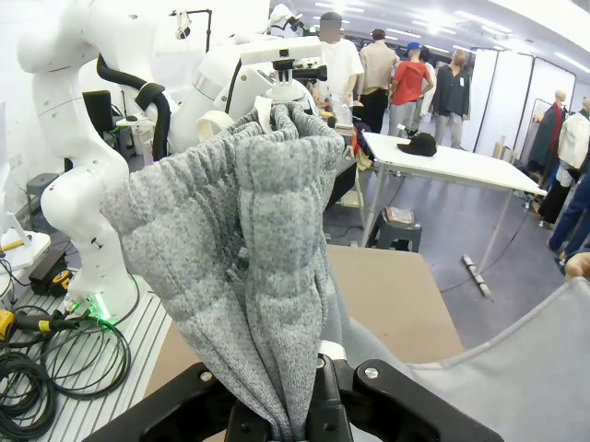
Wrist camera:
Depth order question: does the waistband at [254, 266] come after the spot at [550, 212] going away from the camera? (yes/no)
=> no
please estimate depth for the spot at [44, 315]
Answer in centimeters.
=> 66.8 cm or so.
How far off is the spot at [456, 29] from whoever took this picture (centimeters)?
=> It's about 458.3 cm away.
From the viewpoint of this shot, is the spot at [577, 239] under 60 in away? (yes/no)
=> no
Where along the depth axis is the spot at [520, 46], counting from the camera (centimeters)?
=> It's 400.4 cm away.
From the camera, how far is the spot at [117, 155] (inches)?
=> 26.5 in, roughly.
